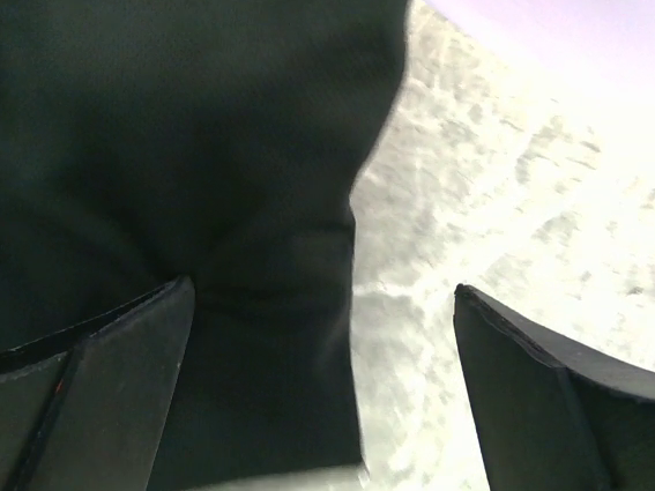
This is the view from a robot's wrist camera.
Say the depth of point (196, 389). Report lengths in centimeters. around 16.5 cm
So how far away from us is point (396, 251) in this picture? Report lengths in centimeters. around 26.4 cm
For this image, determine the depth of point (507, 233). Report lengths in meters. around 0.292 m
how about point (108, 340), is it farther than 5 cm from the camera yes
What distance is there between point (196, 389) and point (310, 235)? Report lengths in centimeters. around 6.9 cm
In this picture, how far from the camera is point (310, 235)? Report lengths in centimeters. around 16.7 cm
